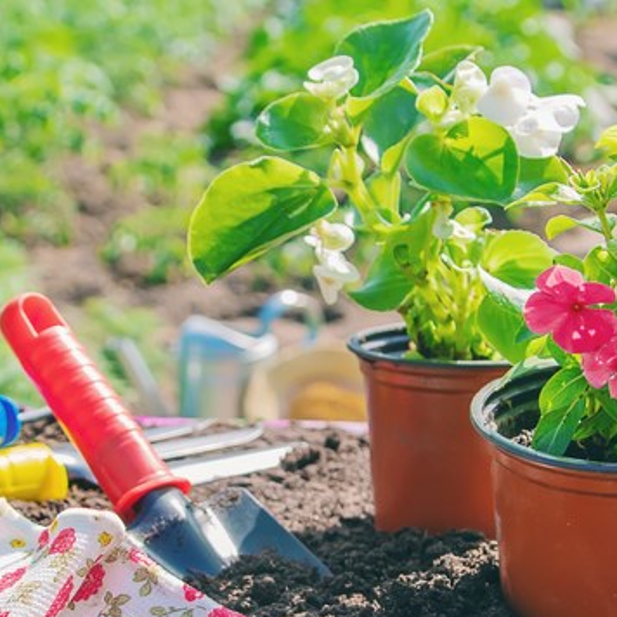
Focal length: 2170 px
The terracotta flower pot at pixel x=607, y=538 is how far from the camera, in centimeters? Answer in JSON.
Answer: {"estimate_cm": 74.5}
